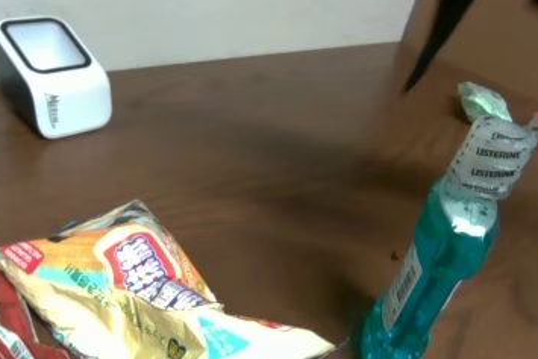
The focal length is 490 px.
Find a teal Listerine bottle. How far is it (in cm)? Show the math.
Position in the image: (458, 226)
Edge pixels: (416, 235), (478, 269)
Span in the image = sqrt((478 - 416)^2 + (269 - 235)^2) = 71 px
Actual span ≈ 3.6 cm
Distance from the camera = focal length * actual span / span in the image = 490 * 3.6 / 71 = 24.8 cm
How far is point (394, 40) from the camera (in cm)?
100.0
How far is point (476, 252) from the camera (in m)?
0.26
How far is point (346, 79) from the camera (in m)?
0.80
